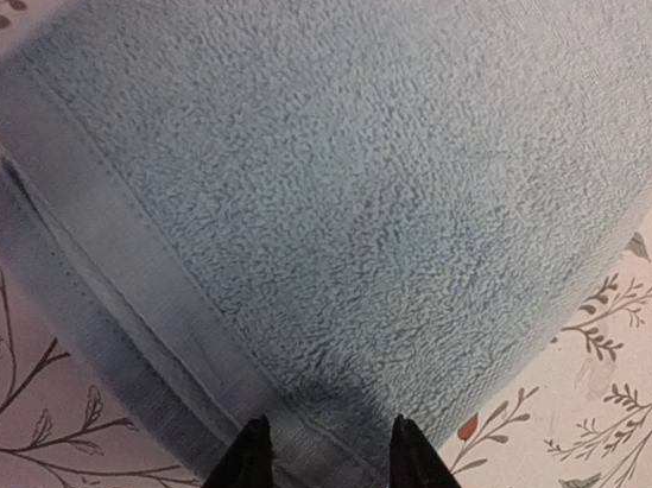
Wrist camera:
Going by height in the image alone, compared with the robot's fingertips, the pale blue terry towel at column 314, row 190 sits higher.
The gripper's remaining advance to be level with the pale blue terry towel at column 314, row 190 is 3 cm.
